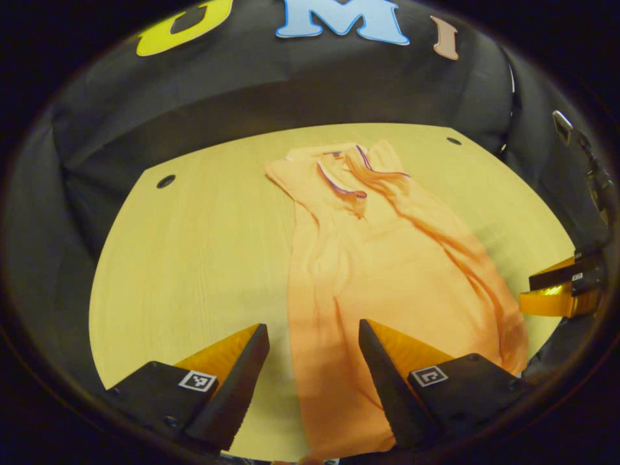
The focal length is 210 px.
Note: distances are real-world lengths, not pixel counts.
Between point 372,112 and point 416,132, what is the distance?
0.161 m

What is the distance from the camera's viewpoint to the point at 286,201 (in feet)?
1.081

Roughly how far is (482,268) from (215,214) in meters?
0.418

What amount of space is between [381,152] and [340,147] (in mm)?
108

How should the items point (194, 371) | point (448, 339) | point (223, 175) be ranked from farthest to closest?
point (223, 175) → point (448, 339) → point (194, 371)

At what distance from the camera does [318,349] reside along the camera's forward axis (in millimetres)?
170

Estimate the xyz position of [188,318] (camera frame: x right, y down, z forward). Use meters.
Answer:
(-0.148, 0.117, 0.200)

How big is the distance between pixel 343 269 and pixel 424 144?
0.494 meters

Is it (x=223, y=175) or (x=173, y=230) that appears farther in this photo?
(x=223, y=175)

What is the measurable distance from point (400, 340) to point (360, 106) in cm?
67.3

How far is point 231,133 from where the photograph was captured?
515 mm

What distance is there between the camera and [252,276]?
236mm

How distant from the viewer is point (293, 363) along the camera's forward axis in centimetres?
16.2

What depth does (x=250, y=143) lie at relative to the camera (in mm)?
516

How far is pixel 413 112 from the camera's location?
1.777ft

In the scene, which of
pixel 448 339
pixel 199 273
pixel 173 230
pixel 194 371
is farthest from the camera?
pixel 173 230

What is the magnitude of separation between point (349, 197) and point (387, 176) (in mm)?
85

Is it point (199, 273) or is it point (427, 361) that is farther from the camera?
point (199, 273)

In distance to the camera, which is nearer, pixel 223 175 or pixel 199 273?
pixel 199 273

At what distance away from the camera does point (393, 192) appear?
0.303m

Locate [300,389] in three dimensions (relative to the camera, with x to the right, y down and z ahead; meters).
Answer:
(-0.009, 0.170, 0.142)

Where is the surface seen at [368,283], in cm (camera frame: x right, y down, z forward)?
(6.3, 6.3, 21.1)

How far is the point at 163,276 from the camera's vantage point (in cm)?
24.2
